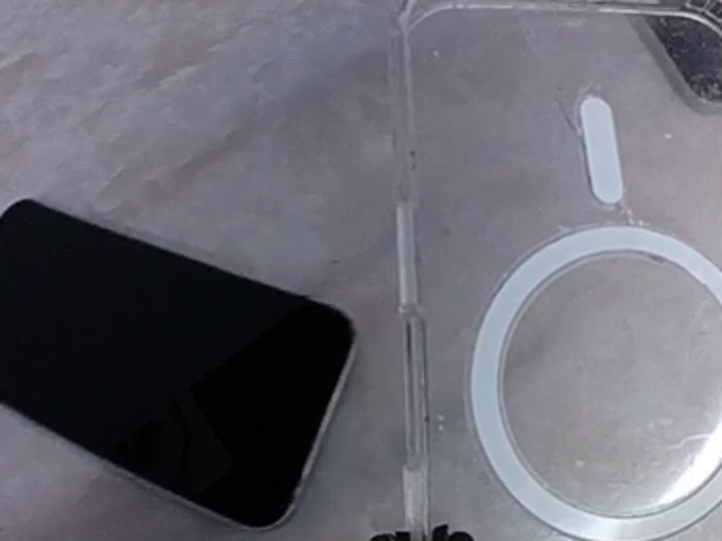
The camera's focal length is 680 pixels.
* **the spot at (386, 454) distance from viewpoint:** 19 centimeters.
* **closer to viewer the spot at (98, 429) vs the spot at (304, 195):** The spot at (98, 429).
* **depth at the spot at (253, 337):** 20 centimeters.
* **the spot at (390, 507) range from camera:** 19 centimeters.
